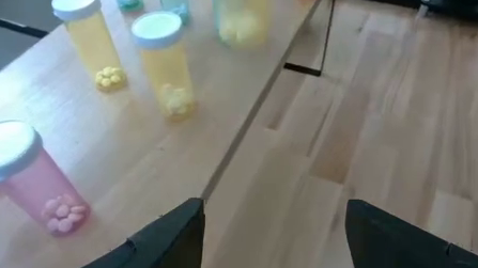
Suppose a depth-based mist overlay is applied to the picture. Which of the yellow bottle located at (75, 3) or the pink bottle located at (9, 161) would be hidden more by the mist? the yellow bottle
If someone looked at this image through the back of the sheet, on which side of the pink bottle located at (9, 161) would they see the cap located at (156, 28), right or left? left
If the photo were cut vertically halfway between the pink bottle located at (9, 161) and the cap located at (156, 28), would the cap located at (156, 28) be on the left or right piece? right
If a cord tied at the lens exactly reached the yellow bottle located at (75, 3), would it be too short for the pink bottle located at (9, 161)? no
One statement says the yellow bottle located at (75, 3) is right of the image centre; another says it is left. Which should be rejected, the first or the second? the first
If you crop this photo a little at a time from the top edge, which of the yellow bottle located at (75, 3) or the pink bottle located at (9, 161) gets cut off first? the yellow bottle
